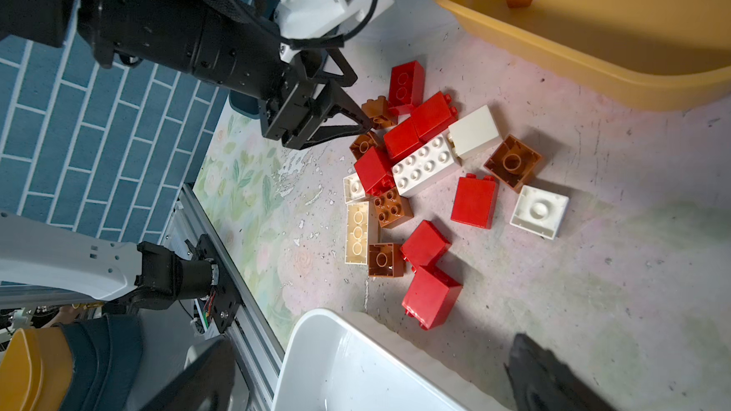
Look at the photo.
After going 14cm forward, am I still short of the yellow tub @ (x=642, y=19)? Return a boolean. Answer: True
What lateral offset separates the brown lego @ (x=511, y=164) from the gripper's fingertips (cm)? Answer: Just about 12.3cm right.
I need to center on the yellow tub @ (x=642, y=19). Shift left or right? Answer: Hmm, right.
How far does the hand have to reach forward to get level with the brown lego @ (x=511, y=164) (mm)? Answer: It's 158mm.
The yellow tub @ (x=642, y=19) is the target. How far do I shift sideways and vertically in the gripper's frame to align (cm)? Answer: It's 20.6cm right and 9.8cm up in the gripper's frame.
